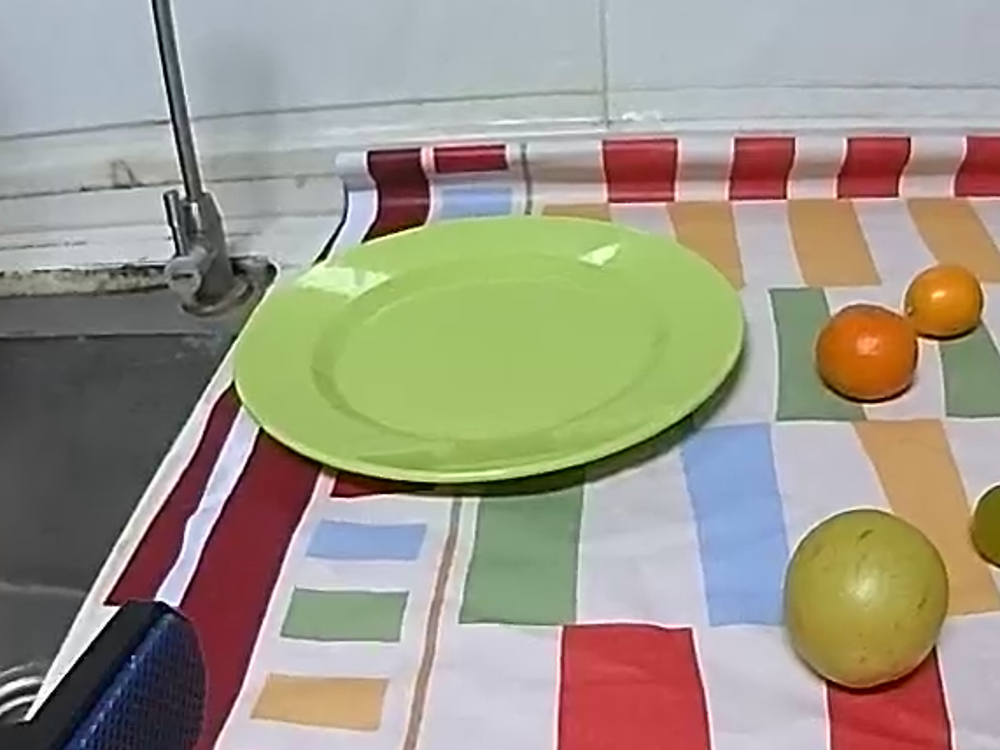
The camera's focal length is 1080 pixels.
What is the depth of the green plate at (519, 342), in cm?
46.2
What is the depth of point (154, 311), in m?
0.562
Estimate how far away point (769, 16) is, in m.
0.596
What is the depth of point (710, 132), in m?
0.607
